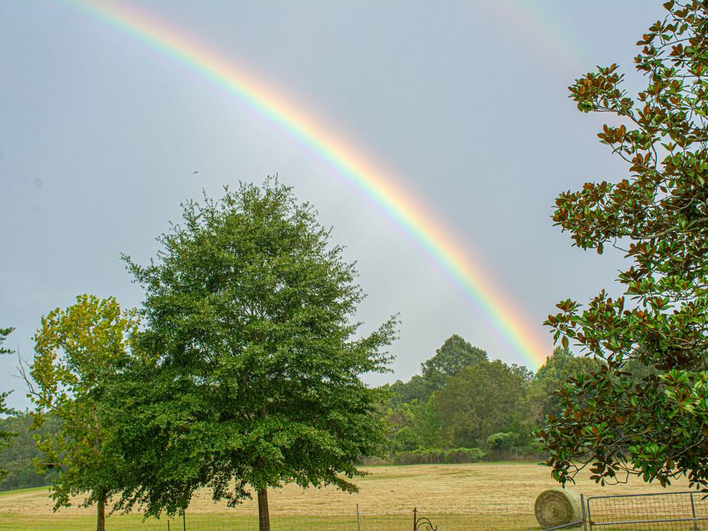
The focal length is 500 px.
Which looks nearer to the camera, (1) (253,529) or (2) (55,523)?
(1) (253,529)

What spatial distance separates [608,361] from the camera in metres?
4.86

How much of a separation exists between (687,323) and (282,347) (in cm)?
1030

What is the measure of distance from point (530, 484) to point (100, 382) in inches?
1269

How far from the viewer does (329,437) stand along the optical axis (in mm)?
13612

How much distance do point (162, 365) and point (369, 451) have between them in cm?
691

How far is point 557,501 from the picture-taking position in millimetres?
18974

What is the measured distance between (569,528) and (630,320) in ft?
53.6

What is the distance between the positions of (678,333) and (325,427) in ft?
38.0

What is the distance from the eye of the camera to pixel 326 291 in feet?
54.3

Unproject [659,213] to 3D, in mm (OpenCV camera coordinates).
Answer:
(3353, -572, 5430)

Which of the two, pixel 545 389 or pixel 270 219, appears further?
pixel 545 389

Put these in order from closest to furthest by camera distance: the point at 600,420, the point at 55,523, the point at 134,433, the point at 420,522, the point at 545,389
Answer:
1. the point at 600,420
2. the point at 134,433
3. the point at 420,522
4. the point at 55,523
5. the point at 545,389

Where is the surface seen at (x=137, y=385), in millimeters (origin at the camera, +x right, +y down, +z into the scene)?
(-5933, 3270, 13551)

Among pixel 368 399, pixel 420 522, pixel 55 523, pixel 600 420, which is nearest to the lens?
pixel 600 420

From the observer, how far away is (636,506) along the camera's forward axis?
21.5 metres

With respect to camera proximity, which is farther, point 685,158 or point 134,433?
point 134,433

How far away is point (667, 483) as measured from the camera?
4074 millimetres

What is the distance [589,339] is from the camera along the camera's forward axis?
193 inches

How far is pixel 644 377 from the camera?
180 inches

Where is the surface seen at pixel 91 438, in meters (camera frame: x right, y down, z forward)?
(-8.26, 5.42, 15.59)

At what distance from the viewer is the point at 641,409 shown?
4.77 m

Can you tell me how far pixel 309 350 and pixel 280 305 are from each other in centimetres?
215
